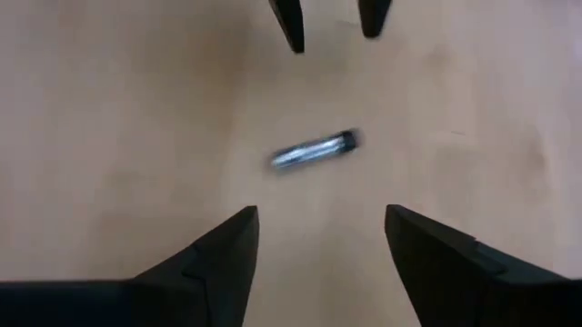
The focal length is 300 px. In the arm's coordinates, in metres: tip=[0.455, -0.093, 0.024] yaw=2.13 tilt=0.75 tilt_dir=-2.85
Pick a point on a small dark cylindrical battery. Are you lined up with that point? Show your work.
Small dark cylindrical battery: pixel (336, 144)
Going straight down, the gripper lands at: (301, 225)
Gap right in the image ≈ 0.018 m
Gap up in the image ≈ 0.040 m
Image right, in the arm's axes = (cos(yaw), sin(yaw)) = (cos(2.13), sin(2.13)) = (-0.531, 0.848)
Image up, in the arm's axes = (-sin(yaw), cos(yaw)) = (-0.848, -0.531)
Move = gap right · image right + gap up · image up = 0.018 · (-0.531, 0.848) + 0.040 · (-0.848, -0.531) = (-0.043, -0.006) m
Goal = tip + move = (0.455, -0.093) + (-0.043, -0.006) = (0.412, -0.099) m
Length of the move = √((-0.043)² + (-0.006)²) = 0.043 m
Lined up (within 0.02 m)? 0.043 ≥ 0.02, so no
